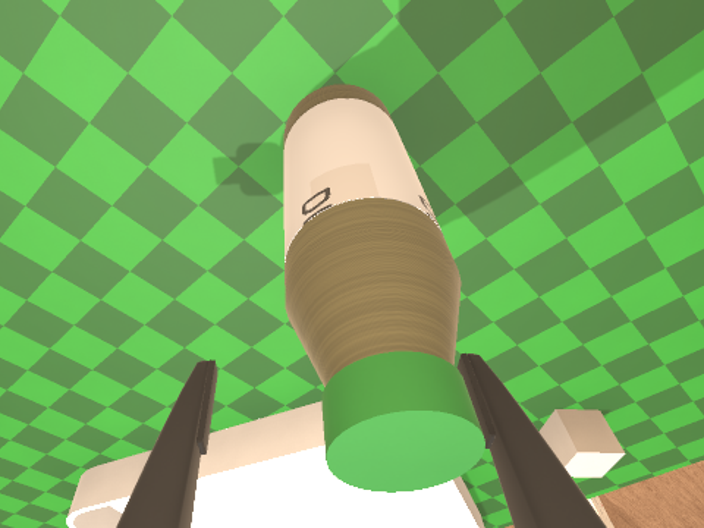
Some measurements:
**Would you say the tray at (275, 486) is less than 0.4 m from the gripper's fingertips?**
yes

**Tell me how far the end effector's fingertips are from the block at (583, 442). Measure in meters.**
About 0.253 m from the block at (583, 442).

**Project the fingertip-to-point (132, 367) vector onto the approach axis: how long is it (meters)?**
Looks like 0.094 m.

